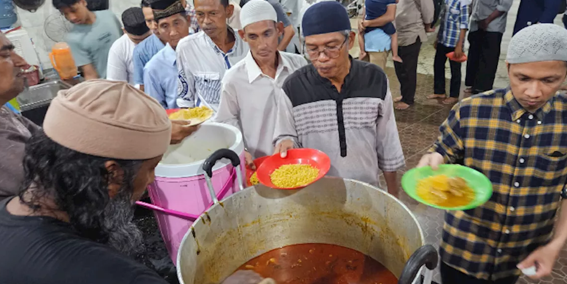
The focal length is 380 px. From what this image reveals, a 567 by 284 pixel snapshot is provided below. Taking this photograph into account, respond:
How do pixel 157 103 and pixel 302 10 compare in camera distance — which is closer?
pixel 157 103

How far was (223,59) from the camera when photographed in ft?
8.76

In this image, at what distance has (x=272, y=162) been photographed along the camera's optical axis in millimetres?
1772

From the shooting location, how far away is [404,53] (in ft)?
16.7

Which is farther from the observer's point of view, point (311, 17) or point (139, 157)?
point (311, 17)

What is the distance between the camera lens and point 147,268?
3.10ft

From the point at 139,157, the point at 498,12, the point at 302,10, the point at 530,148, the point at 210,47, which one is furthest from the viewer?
the point at 302,10

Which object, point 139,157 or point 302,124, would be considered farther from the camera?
point 302,124

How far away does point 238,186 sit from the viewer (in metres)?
1.67

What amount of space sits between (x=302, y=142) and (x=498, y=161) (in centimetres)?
93

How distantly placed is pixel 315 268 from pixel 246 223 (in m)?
0.36

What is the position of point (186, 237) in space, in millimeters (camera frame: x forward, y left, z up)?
(1339, 338, -332)

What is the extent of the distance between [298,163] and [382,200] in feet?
1.39

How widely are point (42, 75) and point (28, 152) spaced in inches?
179

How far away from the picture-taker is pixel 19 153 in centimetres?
143

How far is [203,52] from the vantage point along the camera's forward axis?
2660 millimetres

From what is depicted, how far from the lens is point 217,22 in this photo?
2.59 m

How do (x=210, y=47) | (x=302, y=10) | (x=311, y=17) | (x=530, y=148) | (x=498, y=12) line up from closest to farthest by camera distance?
1. (x=530, y=148)
2. (x=311, y=17)
3. (x=210, y=47)
4. (x=498, y=12)
5. (x=302, y=10)

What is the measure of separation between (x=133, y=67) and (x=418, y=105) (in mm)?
3759

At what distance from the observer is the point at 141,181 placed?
1.08m

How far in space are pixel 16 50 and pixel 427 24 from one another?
5.05m

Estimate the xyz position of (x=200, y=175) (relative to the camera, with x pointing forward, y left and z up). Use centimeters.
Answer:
(149, 32, -13)

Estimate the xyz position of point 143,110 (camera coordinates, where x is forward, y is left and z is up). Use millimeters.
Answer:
(984, 356, 79)
